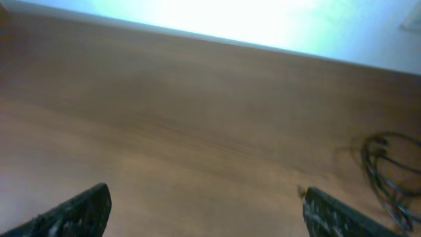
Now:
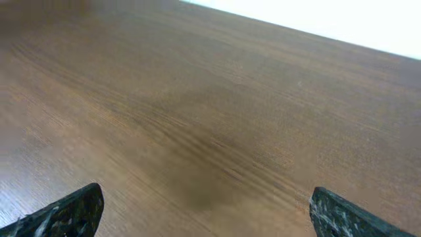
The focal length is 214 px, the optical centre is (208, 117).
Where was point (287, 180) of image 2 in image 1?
[211, 141]
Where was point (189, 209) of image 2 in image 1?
[166, 165]
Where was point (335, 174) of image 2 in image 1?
[234, 133]
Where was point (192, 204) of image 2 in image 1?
[167, 163]
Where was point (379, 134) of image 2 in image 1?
[256, 108]
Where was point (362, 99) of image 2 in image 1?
[250, 88]
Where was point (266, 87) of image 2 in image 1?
[196, 90]
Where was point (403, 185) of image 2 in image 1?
[264, 131]
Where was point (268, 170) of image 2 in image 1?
[202, 138]
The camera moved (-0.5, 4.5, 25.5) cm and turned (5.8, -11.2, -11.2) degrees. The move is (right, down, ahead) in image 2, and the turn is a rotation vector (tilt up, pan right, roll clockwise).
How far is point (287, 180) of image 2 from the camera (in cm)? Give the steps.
In image 1: (211, 141)
Lens distortion: small
Without the rotation = (211, 141) rotated by (-5.8, 11.2, 11.2) degrees = (247, 168)
Shift in x = 247 - 287 = -40 px
Pixels from centre = 247 - 208 = 39 px
Depth = (focal length · move right - pixels from centre · move ahead) / shift = (214 · (-0.5) - 39 · 25.5) / (-40) = (-107 - 994.5) / (-40) = -1101.5 / (-40) = 27.5 cm
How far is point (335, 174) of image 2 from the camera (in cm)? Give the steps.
In image 1: (234, 133)
Lens distortion: small
Without the rotation = (234, 133) rotated by (-5.8, 11.2, 11.2) degrees = (272, 165)
Shift in x = 272 - 335 = -63 px
Pixels from centre = 272 - 208 = 64 px
Depth = (focal length · move right - pixels from centre · move ahead) / shift = (214 · (-0.5) - 64 · 25.5) / (-63) = (-107 - 1632) / (-63) = -1739 / (-63) = 27.6 cm
